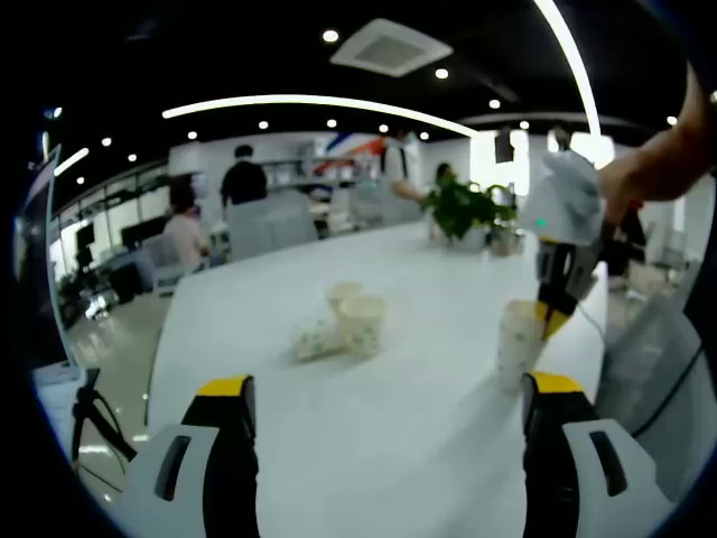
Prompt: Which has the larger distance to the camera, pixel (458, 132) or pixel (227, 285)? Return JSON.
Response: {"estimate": "pixel (458, 132)"}

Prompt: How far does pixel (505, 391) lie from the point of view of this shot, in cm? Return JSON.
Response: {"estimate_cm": 27.1}

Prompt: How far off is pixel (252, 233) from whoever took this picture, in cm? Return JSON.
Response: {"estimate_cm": 100.2}

